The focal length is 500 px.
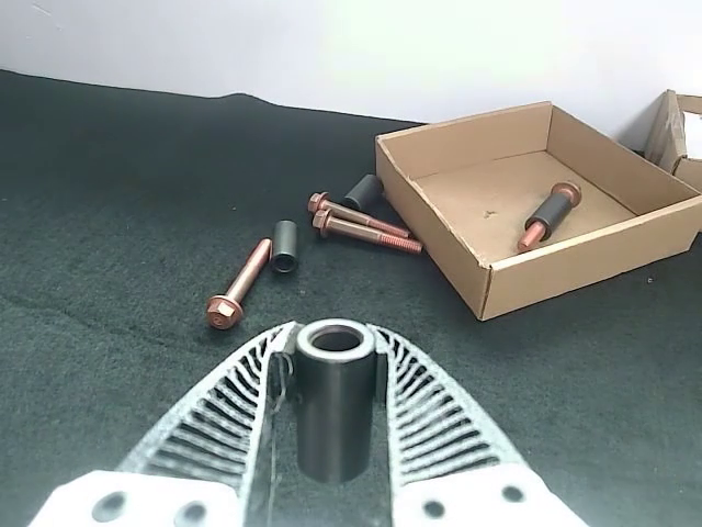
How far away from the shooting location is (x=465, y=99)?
1.464 ft

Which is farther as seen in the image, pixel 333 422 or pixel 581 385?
pixel 581 385

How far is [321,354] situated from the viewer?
11.7cm

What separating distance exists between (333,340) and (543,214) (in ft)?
0.774

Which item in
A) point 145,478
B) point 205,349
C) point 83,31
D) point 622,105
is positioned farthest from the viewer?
point 83,31

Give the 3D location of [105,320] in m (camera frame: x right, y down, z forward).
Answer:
(-0.141, 0.038, 0.293)

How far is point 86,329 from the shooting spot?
289 mm

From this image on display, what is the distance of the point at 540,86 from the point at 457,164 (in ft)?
0.367

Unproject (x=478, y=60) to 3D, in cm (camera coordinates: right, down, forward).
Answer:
(11.3, -16.7, 42.9)

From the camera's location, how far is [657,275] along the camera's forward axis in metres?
0.306

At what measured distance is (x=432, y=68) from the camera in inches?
17.29

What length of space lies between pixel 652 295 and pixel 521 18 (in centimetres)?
24.5

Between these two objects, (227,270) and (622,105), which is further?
(622,105)

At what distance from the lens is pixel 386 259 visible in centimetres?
32.8

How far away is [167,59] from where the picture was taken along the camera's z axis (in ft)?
1.634

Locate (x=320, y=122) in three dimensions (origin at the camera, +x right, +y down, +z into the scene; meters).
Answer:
(-0.024, -0.125, 0.469)

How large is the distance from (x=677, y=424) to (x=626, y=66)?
0.963ft

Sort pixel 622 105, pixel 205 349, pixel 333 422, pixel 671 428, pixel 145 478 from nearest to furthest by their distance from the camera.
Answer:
pixel 145 478, pixel 333 422, pixel 671 428, pixel 205 349, pixel 622 105

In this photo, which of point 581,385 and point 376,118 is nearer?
point 581,385

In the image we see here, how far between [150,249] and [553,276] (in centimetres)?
25.4

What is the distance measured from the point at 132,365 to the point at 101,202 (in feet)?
0.537

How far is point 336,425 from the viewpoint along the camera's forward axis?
0.123 meters

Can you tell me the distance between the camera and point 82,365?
27.0cm
